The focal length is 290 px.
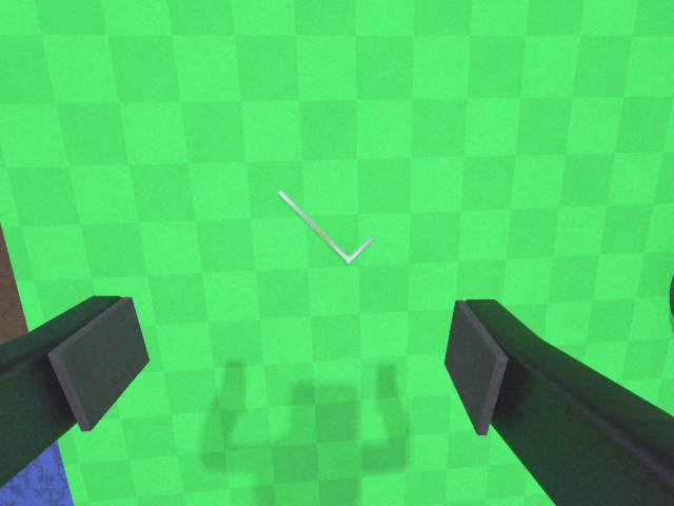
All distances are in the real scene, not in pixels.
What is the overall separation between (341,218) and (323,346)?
0.090m

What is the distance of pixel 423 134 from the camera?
7.25 inches

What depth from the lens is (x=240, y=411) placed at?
214mm

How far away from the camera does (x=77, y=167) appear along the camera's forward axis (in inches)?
6.86

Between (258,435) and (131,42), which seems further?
(258,435)

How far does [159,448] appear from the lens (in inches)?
8.48

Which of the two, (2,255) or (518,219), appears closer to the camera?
(518,219)

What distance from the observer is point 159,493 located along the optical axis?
0.732 ft

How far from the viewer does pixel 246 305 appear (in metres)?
0.198

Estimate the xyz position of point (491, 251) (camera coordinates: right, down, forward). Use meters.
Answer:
(0.106, -0.001, 0.203)

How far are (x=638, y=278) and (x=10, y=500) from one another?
1.960m

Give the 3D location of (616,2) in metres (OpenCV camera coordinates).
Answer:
(0.167, -0.150, 0.177)

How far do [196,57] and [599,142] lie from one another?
0.256m

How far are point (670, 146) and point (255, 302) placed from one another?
29.6 cm

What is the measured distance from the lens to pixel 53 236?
18.1cm

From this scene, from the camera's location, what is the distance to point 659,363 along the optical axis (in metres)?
0.231

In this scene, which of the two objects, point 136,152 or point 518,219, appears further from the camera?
point 518,219
